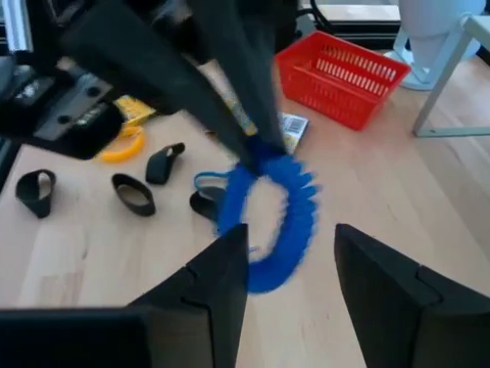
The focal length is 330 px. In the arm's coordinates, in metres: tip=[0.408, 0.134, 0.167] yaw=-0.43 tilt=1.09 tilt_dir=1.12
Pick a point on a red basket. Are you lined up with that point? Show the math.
Red basket: at (360, 82)
Going straight down, the gripper lands at: (297, 238)
Error right in the image: about 0.135 m
Error up in the image: about 0.377 m
Image right, in the arm's axes = (cos(yaw), sin(yaw)) = (cos(-0.43), sin(-0.43)) = (0.909, -0.417)
Image up, in the arm's axes = (-sin(yaw), cos(yaw)) = (0.417, 0.909)
Move = error right * image right + error up * image up = 0.135 * (0.909, -0.417) + 0.377 * (0.417, 0.909) = (0.280, 0.286) m
Target = tip + move = (0.408, 0.134) + (0.280, 0.286) = (0.688, 0.420) m
Length of the move = sqrt(0.280^2 + 0.286^2) = 0.400 m
Lined up (within 0.02 m)? 0.400 >= 0.02, so no
